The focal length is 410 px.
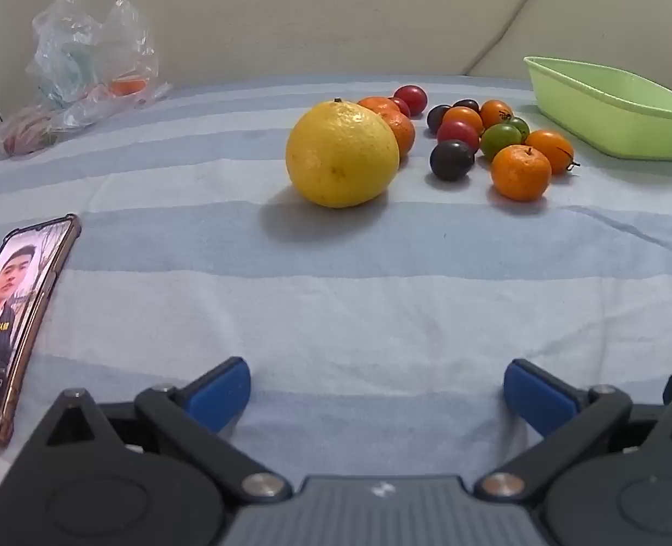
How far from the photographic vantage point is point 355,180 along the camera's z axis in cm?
21.2

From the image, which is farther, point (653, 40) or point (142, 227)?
point (653, 40)

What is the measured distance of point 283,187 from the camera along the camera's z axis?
260mm

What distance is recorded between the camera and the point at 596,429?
0.219ft

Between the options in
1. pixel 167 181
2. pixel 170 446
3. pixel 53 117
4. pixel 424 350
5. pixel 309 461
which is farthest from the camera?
pixel 53 117

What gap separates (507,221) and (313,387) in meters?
0.144

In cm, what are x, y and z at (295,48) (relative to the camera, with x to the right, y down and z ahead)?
(-6.5, -31.4, 50.9)

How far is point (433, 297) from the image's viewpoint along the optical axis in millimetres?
179

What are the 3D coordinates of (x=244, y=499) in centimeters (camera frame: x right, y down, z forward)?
(-1.6, 3.7, 5.8)

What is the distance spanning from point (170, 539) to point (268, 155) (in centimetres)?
28.4

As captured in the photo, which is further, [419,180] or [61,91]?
[61,91]

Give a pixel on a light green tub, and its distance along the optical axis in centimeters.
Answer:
(617, 113), 23.9 centimeters

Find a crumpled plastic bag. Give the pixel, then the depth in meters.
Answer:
(84, 70), 0.456 meters

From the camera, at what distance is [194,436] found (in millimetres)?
76

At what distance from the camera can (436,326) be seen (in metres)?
0.167

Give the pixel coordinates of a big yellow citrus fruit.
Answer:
[343,154]

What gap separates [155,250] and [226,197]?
61mm

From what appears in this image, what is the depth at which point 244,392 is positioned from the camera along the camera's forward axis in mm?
141

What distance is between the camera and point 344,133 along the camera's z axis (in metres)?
0.203

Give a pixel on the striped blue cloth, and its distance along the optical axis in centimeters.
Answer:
[373, 287], 18.7 centimeters

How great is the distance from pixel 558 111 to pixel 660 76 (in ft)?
1.293
